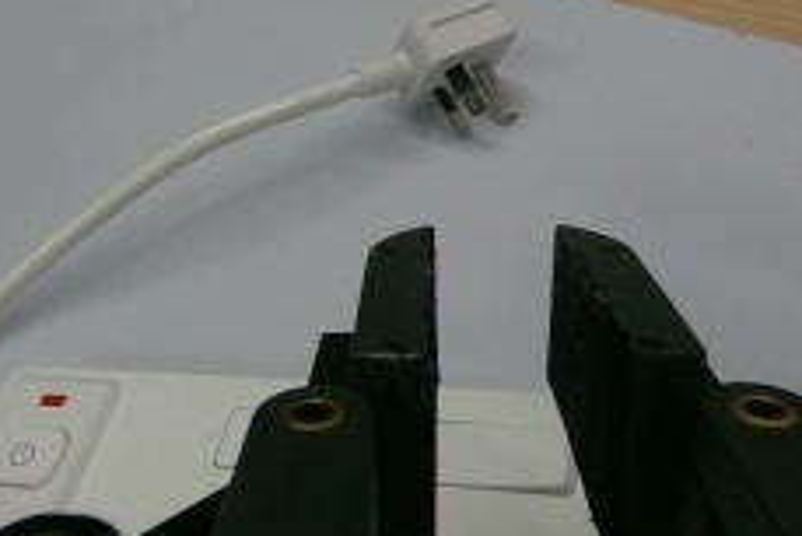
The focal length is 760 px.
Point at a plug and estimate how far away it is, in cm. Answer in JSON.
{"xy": [453, 43], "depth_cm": 23.5}
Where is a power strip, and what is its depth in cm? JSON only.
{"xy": [106, 443], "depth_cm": 16.5}
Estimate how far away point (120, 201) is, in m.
0.222
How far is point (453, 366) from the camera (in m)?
0.194
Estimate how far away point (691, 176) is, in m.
0.226
